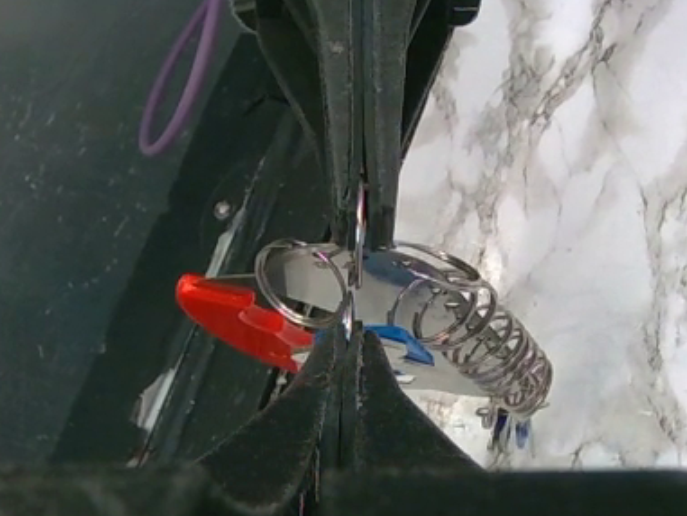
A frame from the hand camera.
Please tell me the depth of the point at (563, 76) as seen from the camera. about 42.3 centimeters
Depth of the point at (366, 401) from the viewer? about 10.5 centimeters
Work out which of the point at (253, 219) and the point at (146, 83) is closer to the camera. the point at (253, 219)
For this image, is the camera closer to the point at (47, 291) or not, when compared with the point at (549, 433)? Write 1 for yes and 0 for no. 0
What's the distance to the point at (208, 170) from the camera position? about 48.8 centimeters
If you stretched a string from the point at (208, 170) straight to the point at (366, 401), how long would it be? about 40.2 centimeters
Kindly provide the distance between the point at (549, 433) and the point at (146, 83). about 37.9 centimeters
